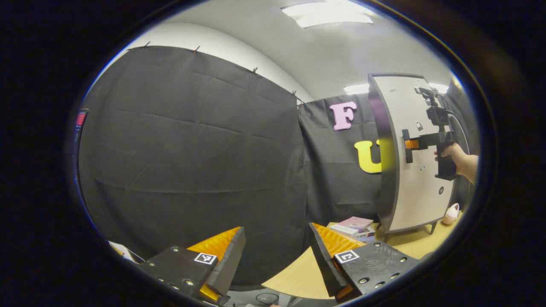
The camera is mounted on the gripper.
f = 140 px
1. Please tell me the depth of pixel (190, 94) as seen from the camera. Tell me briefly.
It's about 61.1 cm away.
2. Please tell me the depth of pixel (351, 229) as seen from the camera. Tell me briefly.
It's about 54.0 cm away.
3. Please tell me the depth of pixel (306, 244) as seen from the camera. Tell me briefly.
It's about 102.3 cm away.
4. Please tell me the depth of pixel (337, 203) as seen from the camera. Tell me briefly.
It's about 101.5 cm away.
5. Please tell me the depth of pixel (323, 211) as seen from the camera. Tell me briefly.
It's about 105.5 cm away.
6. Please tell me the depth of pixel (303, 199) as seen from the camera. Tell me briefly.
It's about 114.6 cm away.
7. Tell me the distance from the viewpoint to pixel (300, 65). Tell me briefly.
The camera is 226.3 cm from pixel (300, 65).
